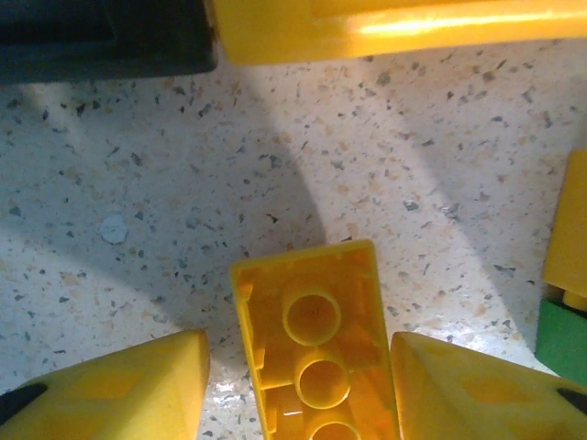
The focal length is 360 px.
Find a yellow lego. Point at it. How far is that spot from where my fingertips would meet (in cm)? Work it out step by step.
Where the fingertips would meet: at (298, 350), depth ≈ 9.3 cm
Yellow lego: at (316, 339), depth ≈ 8.2 cm
Forward = object depth - fingertip depth = 8.2 - 9.3 = -1.1 cm
Right of the fingertips ≈ 0.4 cm
Down from the fingertips ≈ -0.7 cm
Straight-line distance = √(forward² + right² + down²) = √((-1.1)² + 0.4² + (-0.7)²) = 1.4 cm
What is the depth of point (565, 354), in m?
0.10
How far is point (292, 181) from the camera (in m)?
0.10
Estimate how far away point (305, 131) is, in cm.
9.6
